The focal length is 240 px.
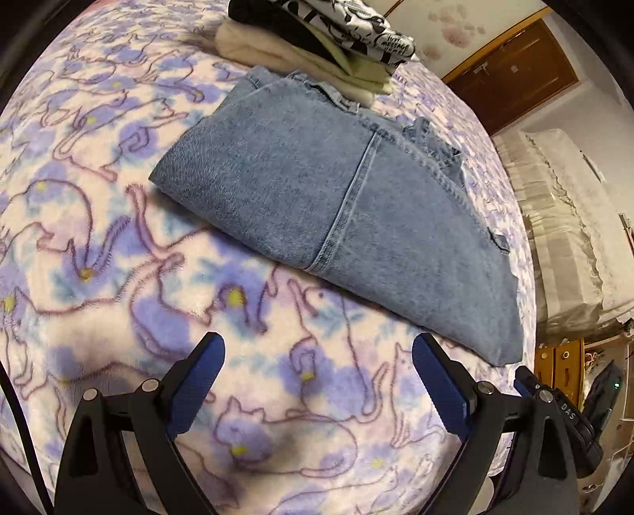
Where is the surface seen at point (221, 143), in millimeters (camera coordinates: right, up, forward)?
(-71, 95, 158)

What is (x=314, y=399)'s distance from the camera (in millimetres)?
160

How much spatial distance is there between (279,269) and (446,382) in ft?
0.441

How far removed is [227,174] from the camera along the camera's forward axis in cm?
15.7

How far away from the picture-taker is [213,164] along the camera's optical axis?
15.1 centimetres

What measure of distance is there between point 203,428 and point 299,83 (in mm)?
354

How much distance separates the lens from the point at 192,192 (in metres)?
0.144

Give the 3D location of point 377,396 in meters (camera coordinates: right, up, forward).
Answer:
(0.053, -0.108, 0.184)

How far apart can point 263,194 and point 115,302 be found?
0.129 metres

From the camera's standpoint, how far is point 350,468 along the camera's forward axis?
0.151 metres

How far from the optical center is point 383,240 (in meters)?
0.228

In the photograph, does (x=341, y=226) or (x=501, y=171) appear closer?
(x=341, y=226)

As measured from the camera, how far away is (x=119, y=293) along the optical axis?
0.117 m

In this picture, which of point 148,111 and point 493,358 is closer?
point 148,111

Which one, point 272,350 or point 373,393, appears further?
point 373,393

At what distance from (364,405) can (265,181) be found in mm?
195

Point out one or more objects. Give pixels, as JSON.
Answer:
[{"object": "bed", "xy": [99, 237]}]

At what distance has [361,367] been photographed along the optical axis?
186mm
